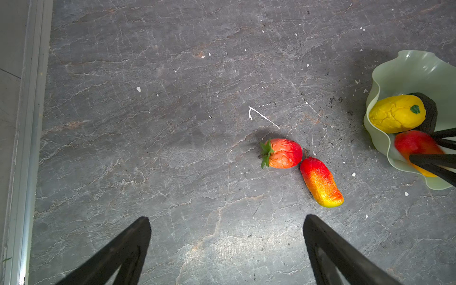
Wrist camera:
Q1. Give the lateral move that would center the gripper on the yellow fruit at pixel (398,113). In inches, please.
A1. 11.7 inches to the right

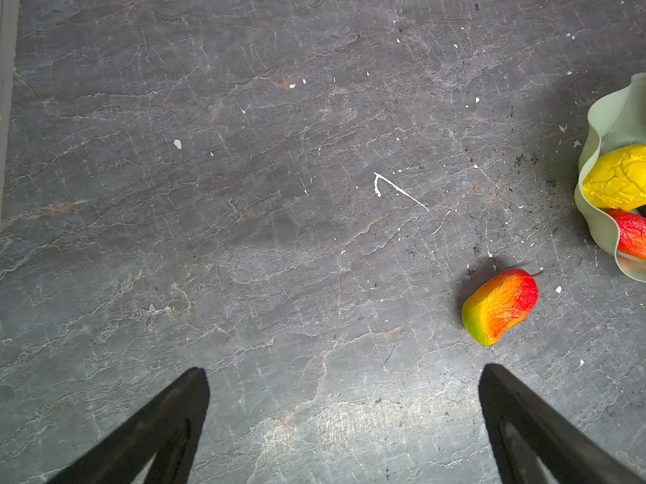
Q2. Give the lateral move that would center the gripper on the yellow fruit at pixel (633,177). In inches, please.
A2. 11.4 inches to the right

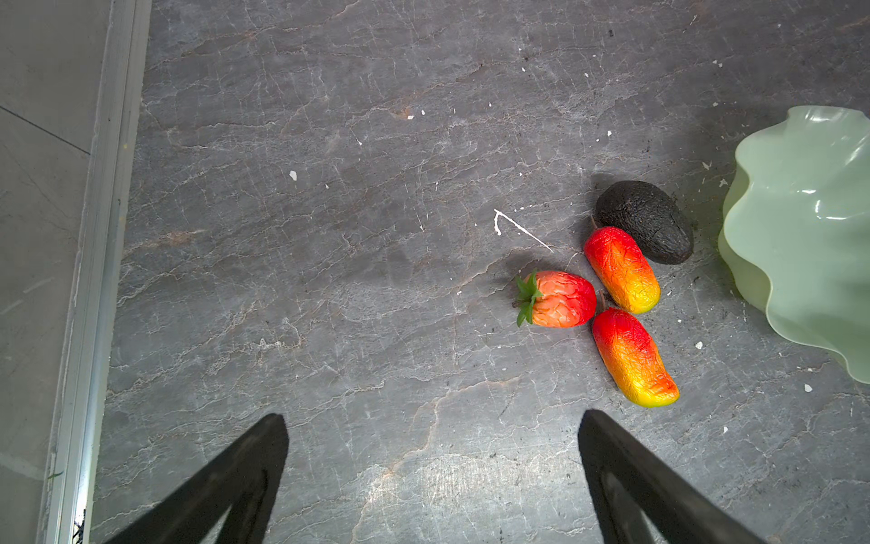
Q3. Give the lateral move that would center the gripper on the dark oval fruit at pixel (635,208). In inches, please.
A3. 7.6 inches to the right

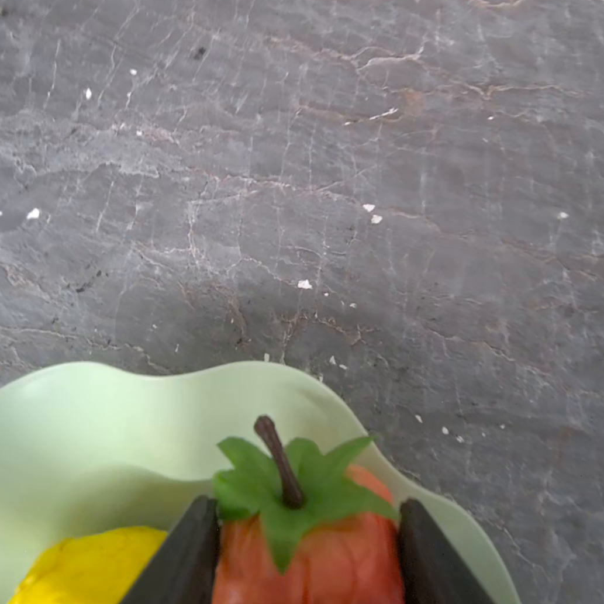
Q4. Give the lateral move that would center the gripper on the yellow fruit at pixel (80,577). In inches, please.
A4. 2.6 inches to the left

